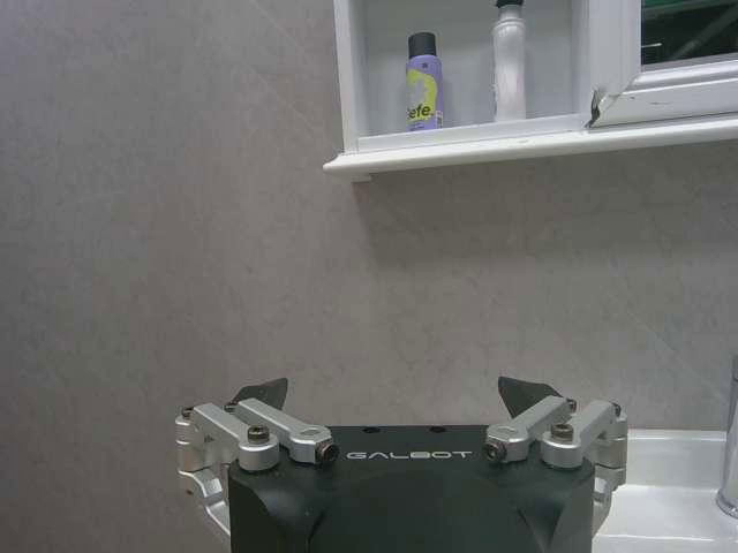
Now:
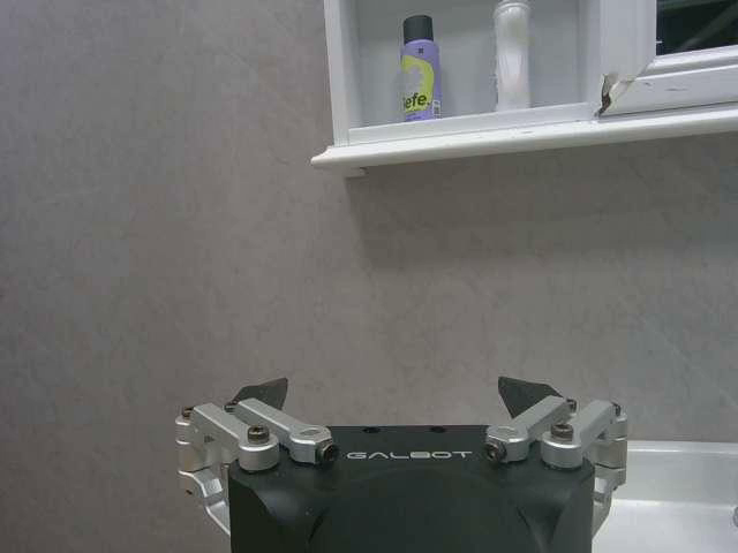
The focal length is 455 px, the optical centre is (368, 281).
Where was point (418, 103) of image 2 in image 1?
[422, 113]
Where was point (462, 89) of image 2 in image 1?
[463, 100]
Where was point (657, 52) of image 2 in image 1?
[645, 66]
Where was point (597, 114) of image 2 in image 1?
[588, 125]
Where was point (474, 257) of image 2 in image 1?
[474, 257]
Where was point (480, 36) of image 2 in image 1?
[479, 51]
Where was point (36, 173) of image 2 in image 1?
[58, 177]
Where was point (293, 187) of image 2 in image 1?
[304, 191]
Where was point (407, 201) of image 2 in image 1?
[411, 204]
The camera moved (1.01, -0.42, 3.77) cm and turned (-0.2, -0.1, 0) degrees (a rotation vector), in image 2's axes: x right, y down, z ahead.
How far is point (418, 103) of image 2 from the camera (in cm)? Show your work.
Match in image 1: (422, 113)
Lens distortion: small
Corrected for the turn = (422, 113) rotated by (0.2, 0.1, 0) degrees = (423, 111)
Disparity in y = 111 - 103 = 8 px, too small to triangulate
Depth ~ 50.0 cm
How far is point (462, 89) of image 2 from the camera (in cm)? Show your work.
Match in image 1: (463, 100)
Lens distortion: small
Corrected for the turn = (463, 100) rotated by (0.2, 0.1, 0) degrees = (464, 98)
Disparity in y = 98 - 89 = 9 px, too small to triangulate
Depth ~ 55.3 cm
